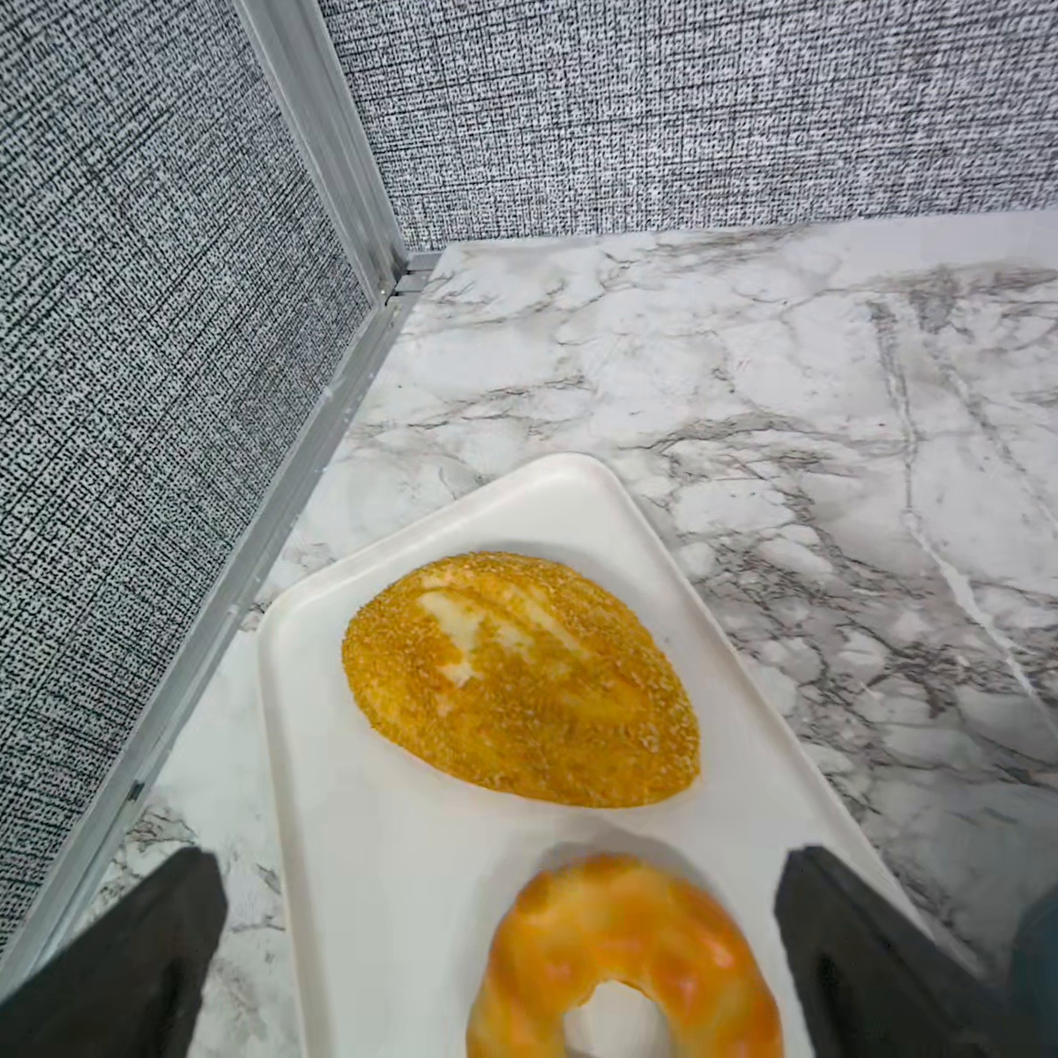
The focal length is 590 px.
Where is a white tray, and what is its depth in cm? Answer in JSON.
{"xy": [413, 853], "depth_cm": 25.8}
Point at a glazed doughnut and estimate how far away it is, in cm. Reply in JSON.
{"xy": [607, 920], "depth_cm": 20.7}
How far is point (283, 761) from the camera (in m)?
0.29
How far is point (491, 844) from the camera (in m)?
0.25
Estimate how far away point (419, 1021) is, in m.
0.23
